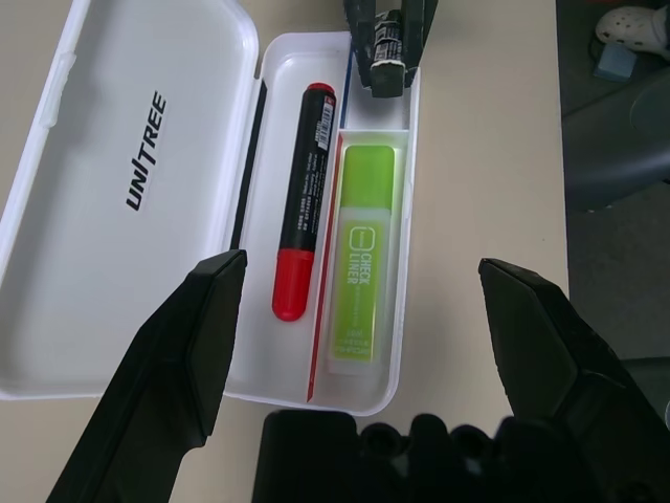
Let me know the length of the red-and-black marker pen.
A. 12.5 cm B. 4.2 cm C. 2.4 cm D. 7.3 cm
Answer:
A
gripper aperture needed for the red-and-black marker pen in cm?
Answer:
1.6 cm
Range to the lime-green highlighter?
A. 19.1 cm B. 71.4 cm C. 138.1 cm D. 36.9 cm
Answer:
A
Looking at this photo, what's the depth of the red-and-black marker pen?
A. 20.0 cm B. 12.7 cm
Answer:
A
